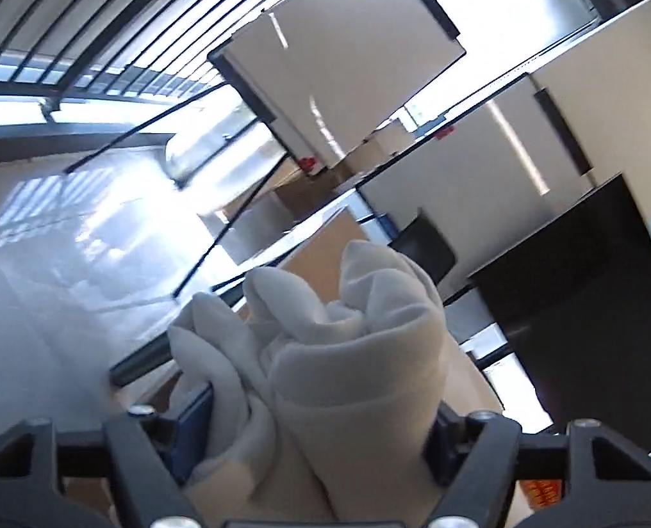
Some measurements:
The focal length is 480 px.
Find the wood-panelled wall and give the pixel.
The camera can't see the wood-panelled wall from here.
Can you tell if the black metal railing near <46, 7> is more than 0.3 m away from the camera? Write 1 for yes and 0 for no.
1
Depth reading at the spot at pixel <542, 356>?
Maybe 1.55 m.
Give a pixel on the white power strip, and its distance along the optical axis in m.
I can't spot any white power strip.
